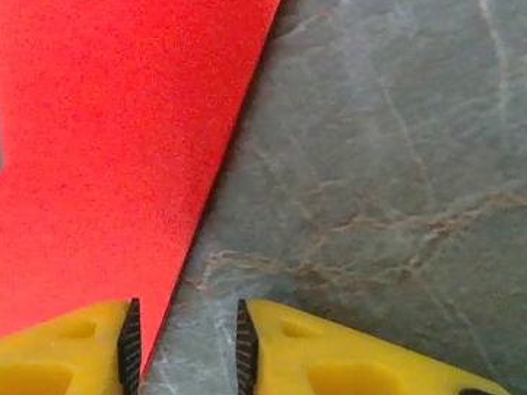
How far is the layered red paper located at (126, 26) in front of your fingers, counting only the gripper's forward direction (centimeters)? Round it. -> That'd be 3cm.
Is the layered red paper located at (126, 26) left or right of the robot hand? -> Confirmed: left.
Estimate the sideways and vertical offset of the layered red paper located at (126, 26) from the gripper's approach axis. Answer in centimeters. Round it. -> Shift 1cm left and 4cm up.
